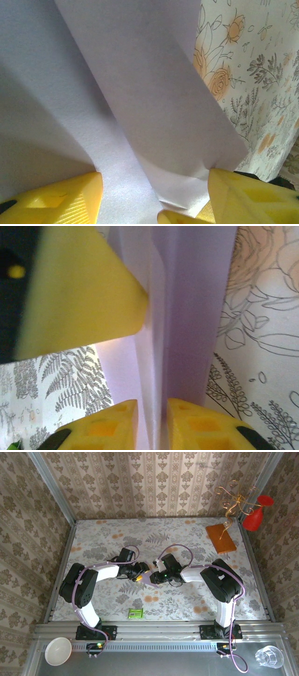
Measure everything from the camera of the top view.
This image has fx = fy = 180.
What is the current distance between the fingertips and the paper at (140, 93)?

Around 1.8 in.

